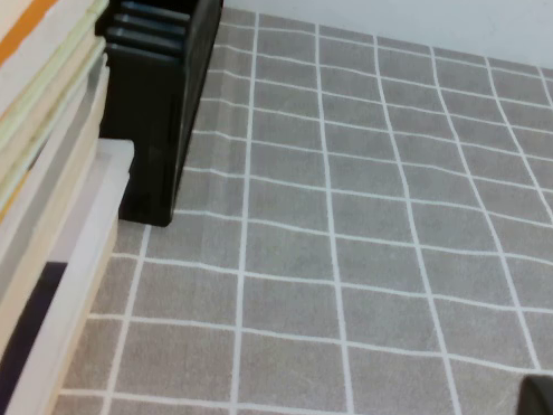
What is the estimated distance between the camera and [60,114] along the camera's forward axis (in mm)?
228

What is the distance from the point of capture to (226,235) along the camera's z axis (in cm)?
34.5

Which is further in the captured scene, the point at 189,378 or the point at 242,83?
the point at 242,83

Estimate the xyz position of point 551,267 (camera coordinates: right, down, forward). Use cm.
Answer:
(15.4, 3.4, 37.6)

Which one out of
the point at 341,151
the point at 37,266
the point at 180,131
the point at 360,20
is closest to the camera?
the point at 37,266

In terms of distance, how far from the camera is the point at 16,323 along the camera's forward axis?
207 millimetres

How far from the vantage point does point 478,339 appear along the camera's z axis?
32.2cm

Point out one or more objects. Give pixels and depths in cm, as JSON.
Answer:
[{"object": "gridded cloth", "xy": [389, 217], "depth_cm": 38.4}]

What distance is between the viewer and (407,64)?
54.1cm

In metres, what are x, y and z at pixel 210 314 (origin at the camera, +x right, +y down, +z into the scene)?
(-0.029, 0.048, 0.301)

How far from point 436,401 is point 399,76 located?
0.299 meters

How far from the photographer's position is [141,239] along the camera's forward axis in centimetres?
33.0

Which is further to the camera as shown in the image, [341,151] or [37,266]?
[341,151]

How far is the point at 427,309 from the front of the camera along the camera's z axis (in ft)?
1.087

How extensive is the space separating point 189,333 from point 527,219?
229mm

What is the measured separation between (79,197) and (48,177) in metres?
0.054

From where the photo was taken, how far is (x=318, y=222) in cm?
36.8

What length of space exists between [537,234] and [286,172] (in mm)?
153
